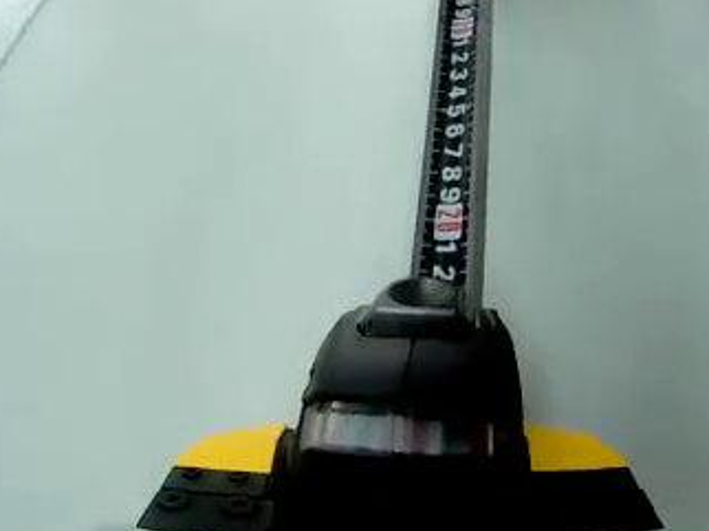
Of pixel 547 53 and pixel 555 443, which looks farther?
pixel 547 53

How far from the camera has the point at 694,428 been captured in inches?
5.31

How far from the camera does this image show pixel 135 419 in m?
0.177

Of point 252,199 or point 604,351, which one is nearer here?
point 604,351

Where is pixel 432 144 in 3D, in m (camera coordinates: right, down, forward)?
(0.032, -0.050, 0.186)

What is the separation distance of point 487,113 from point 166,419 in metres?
0.190

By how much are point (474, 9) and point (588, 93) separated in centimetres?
7.3

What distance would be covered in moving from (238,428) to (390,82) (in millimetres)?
168

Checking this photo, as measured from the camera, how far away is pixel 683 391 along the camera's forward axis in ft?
0.461

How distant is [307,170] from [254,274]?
2.01 inches

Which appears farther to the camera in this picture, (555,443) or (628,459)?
(628,459)

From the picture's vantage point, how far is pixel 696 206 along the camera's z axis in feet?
0.533

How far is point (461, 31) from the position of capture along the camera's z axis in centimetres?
20.2

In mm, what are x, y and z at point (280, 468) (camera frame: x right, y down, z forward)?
(-17, 44, 94)

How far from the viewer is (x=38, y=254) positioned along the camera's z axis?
0.716 feet

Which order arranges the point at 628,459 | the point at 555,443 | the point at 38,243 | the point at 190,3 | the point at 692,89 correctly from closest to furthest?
the point at 555,443, the point at 628,459, the point at 692,89, the point at 38,243, the point at 190,3

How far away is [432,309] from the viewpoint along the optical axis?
8.7 centimetres

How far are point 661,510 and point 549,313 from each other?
9.1 cm

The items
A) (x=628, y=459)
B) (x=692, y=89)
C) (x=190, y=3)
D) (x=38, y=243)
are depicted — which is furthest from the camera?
(x=190, y=3)

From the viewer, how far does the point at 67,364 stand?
19.2 cm

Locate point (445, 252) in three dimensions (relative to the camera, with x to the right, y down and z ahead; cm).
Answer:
(3.3, -0.5, 16.9)

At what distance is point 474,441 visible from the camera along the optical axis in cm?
7.2

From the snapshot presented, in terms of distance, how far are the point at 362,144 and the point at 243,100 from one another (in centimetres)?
7.2
